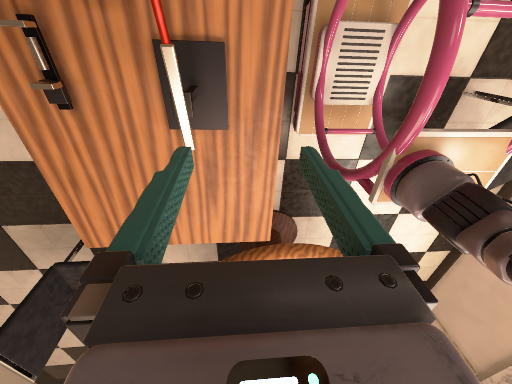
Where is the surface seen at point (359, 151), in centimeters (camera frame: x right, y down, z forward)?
(81.8, -32.0, 171.6)

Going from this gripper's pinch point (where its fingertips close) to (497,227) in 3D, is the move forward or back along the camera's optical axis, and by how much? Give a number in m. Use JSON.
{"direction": "forward", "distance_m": 0.222}

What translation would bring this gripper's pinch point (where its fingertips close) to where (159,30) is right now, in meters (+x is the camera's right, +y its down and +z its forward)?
(-0.223, -0.357, 0.351)

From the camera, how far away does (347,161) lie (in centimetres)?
175.9

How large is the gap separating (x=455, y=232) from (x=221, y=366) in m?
0.616

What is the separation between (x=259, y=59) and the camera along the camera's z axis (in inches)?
24.70

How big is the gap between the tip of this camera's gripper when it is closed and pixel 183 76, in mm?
583

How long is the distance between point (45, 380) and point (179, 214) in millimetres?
5462

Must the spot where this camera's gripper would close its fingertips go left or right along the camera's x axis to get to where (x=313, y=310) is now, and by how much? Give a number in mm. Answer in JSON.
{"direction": "right", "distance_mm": 21}

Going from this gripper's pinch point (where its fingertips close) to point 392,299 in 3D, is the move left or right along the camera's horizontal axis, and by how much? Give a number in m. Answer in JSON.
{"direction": "right", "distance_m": 0.041}

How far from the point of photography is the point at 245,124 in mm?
731

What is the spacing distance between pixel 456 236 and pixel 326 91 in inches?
38.33

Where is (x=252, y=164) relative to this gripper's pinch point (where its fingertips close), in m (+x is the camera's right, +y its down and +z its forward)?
(-0.006, -0.077, 0.653)

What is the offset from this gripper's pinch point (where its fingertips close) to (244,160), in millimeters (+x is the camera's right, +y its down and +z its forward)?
(-36, -90, 641)

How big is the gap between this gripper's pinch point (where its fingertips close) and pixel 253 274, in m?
0.117

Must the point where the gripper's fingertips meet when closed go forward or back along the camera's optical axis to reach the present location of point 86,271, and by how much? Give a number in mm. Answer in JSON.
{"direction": "back", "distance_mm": 98}

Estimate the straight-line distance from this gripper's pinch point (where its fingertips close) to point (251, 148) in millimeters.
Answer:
629

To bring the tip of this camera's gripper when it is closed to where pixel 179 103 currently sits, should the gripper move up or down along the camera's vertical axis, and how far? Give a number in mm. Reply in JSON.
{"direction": "up", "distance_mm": 164}

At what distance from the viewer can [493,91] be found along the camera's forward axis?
152.9cm

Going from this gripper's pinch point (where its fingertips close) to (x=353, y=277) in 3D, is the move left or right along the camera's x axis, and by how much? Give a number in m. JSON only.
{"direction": "right", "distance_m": 0.034}
